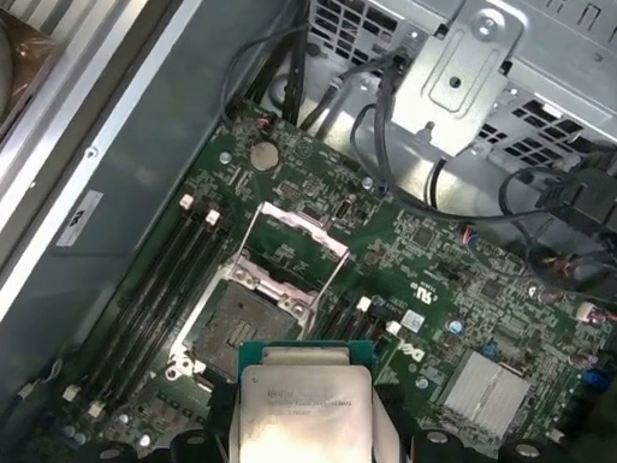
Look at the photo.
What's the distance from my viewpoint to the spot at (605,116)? Roughly 26.2 centimeters.
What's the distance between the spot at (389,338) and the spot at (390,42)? It comes to 18.5 centimeters.
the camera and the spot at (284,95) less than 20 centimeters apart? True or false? false
